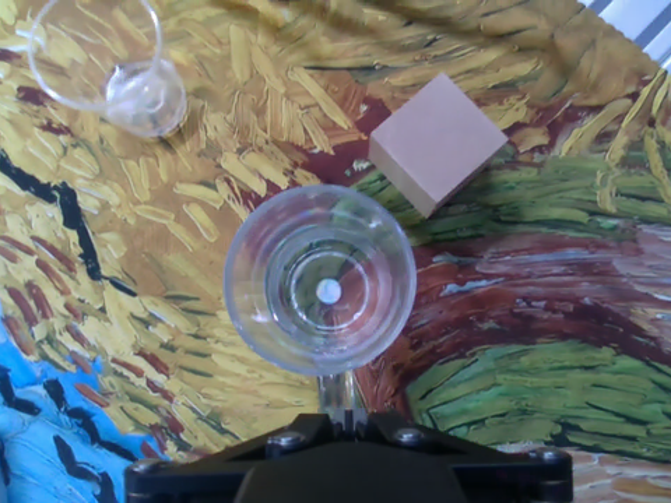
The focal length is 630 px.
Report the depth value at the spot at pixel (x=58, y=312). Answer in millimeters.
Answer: Its depth is about 432 mm.
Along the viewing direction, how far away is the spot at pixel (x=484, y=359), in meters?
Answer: Approximately 0.415 m.
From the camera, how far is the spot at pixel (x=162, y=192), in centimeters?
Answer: Depth: 43.9 cm.
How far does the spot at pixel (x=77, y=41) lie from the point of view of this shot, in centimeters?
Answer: About 45.4 cm.
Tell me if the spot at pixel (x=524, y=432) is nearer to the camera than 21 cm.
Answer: no
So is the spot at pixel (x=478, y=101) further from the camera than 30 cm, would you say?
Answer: yes
